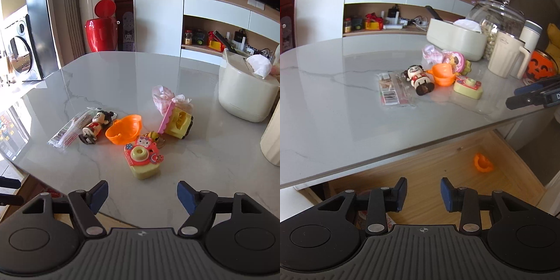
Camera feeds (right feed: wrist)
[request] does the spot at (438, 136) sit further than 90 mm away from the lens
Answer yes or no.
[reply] yes
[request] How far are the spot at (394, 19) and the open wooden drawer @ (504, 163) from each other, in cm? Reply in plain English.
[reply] Straight-line distance, the spot at (394, 19) to the open wooden drawer @ (504, 163): 185.3 cm.
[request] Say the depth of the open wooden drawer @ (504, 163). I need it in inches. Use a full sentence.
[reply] From the viewpoint of this photo, the open wooden drawer @ (504, 163) is 14.5 in away.
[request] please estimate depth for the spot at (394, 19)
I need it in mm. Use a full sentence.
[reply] The spot at (394, 19) has a depth from the camera of 1419 mm.
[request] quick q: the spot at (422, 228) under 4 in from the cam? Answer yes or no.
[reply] yes
